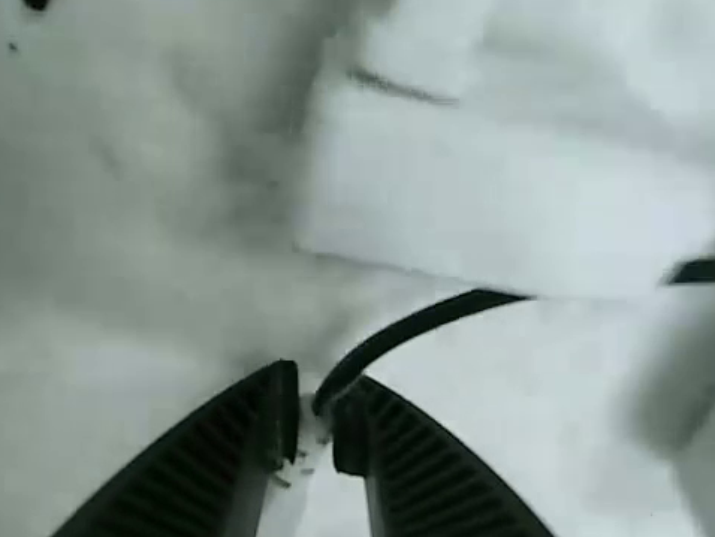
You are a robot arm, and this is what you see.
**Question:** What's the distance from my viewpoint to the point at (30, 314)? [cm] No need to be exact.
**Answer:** 12 centimetres

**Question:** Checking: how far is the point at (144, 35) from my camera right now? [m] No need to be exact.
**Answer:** 0.10 metres

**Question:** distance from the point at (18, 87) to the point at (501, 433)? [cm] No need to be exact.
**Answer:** 11 centimetres

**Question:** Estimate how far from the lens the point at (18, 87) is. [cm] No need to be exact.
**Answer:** 10 centimetres

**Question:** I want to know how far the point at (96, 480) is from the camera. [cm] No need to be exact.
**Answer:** 15 centimetres

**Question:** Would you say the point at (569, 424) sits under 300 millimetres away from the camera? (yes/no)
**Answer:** yes

